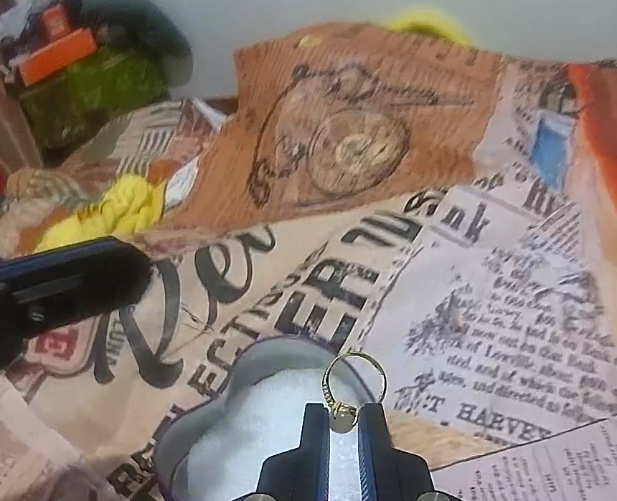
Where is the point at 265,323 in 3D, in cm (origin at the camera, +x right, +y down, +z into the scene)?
(-2.5, 4.3, 25.9)

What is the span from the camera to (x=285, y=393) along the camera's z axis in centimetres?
19.6

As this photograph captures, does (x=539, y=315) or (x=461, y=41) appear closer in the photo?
(x=539, y=315)

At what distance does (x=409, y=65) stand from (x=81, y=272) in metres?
0.598

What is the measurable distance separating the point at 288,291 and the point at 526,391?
0.490ft

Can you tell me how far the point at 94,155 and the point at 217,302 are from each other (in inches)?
37.25

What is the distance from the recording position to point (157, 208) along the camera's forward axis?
2.083 ft

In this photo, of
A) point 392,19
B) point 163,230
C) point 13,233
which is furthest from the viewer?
point 392,19

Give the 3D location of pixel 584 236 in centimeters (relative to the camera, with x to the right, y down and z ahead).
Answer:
(23.5, -1.9, 32.8)

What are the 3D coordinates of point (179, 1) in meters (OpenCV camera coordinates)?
(-0.499, -0.968, 1.458)

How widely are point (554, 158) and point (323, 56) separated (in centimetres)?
34.0

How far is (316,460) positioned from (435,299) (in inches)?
7.24

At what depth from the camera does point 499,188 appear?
1.188ft

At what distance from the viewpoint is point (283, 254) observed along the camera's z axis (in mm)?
341

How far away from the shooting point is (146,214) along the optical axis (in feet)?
2.017

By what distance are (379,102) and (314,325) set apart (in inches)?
15.53

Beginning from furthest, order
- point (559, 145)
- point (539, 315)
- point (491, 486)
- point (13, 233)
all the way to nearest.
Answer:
point (13, 233) → point (559, 145) → point (539, 315) → point (491, 486)

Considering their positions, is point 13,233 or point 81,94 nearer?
point 13,233

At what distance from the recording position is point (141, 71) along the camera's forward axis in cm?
156.0

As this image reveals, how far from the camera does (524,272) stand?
0.848 ft

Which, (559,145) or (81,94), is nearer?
(559,145)

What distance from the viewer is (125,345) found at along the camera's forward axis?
0.287 m

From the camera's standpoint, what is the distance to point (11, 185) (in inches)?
36.22
